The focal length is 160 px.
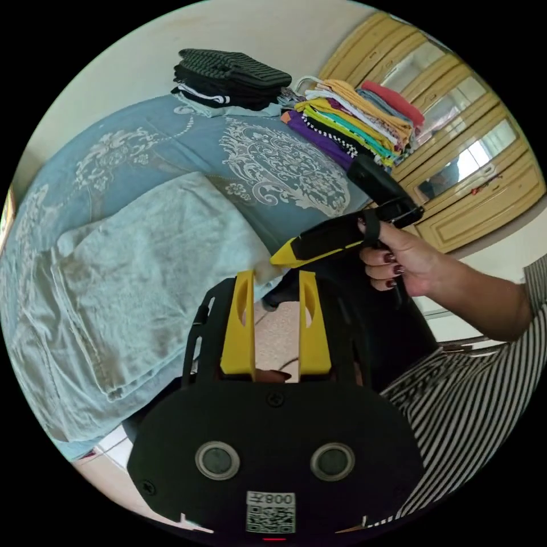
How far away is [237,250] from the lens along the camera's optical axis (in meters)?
0.213

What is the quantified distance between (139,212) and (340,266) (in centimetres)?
36.0

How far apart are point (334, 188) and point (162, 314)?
0.492 m

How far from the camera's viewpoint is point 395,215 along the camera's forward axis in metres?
0.135

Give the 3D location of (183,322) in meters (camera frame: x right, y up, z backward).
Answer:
(-0.116, -0.056, -0.180)

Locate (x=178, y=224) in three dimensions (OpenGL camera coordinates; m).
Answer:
(-0.142, 0.079, -0.204)

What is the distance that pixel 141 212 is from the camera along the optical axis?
0.617 ft

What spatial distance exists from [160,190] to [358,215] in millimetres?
298

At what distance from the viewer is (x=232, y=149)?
1.061 ft

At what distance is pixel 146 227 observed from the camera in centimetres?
18.9

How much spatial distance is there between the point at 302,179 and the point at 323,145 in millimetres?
253

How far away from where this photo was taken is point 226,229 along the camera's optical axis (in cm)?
22.0

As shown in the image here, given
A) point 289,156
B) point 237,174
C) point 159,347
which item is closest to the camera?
point 159,347

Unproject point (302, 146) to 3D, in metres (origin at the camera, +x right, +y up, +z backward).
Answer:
(0.094, 0.449, -0.434)

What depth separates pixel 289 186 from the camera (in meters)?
0.339

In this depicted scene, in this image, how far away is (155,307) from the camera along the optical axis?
0.170 metres

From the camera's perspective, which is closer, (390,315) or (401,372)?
(401,372)

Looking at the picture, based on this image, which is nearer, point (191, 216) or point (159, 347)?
point (159, 347)

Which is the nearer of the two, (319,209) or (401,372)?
(401,372)

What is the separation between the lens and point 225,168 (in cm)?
29.7

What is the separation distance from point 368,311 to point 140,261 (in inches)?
14.38

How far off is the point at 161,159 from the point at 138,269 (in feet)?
0.928

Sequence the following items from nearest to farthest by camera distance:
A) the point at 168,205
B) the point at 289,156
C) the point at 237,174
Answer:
the point at 168,205, the point at 237,174, the point at 289,156
